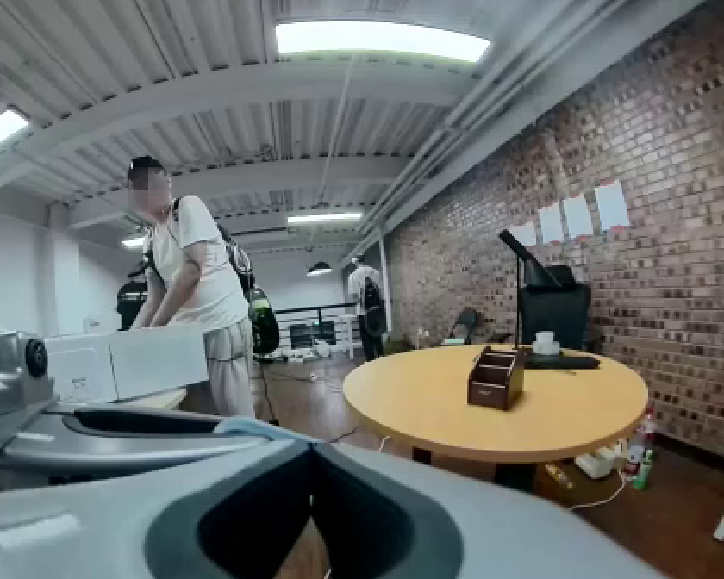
Distance of pixel (85,255) from the lens? 2.81 m
What distance is pixel (162,447) from the camera at? 0.06 m
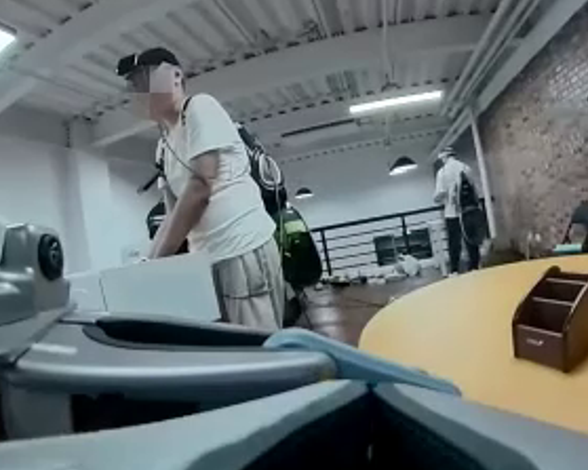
Distance of pixel (534,60) from the lens? 2.39 m
What distance is pixel (334,197) from the camera at? 4.83 m
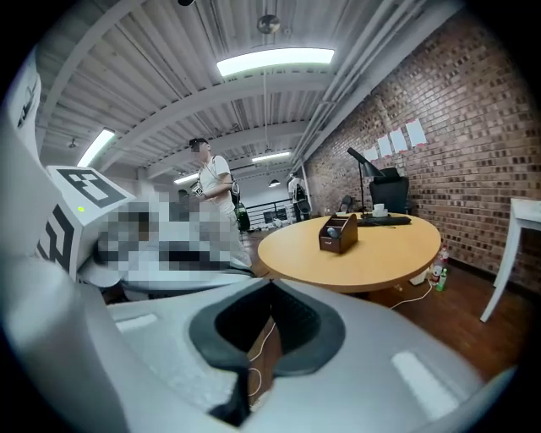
Distance of pixel (247,179) from the lens? 4.74 m
What distance is pixel (177,255) from the camera at? 0.11 m
